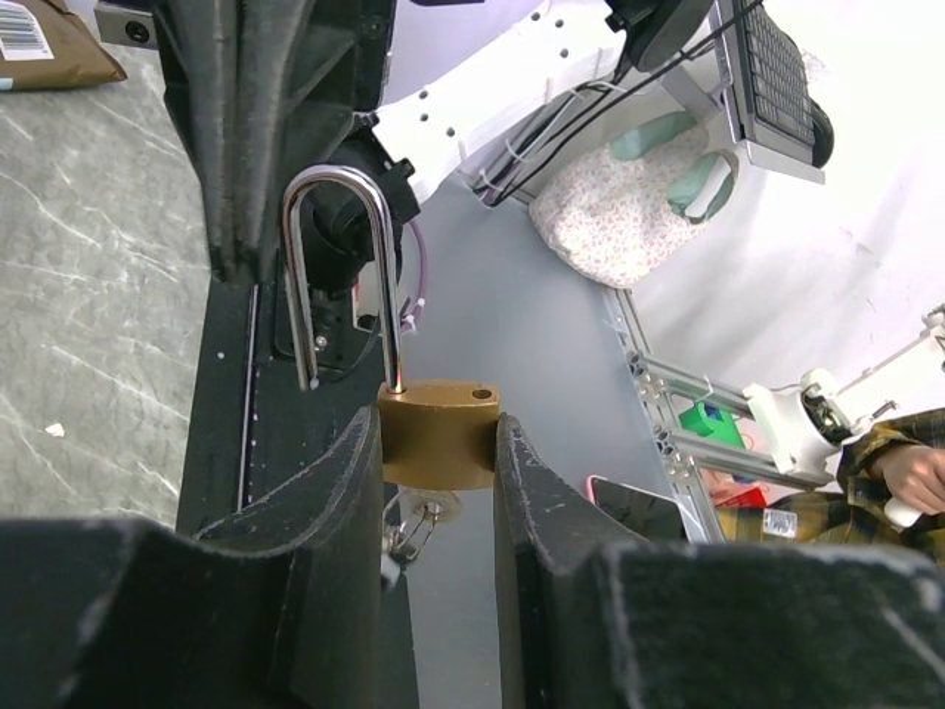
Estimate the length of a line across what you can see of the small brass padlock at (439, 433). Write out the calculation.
True size ~ 2.7 cm
Endpoints: (439, 380), (439, 489)
Apparent size = 489 - 380 = 109 px
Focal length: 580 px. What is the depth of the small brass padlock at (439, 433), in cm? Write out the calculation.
Distance = focal length * true size / apparent size = 580 * 2.7 / 109 = 14.4 cm
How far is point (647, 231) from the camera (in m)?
0.815
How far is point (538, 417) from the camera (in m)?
0.615
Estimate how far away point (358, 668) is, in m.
0.088
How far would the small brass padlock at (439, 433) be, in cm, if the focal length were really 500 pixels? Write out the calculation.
Distance = focal length * true size / apparent size = 500 * 2.7 / 109 = 12.4 cm
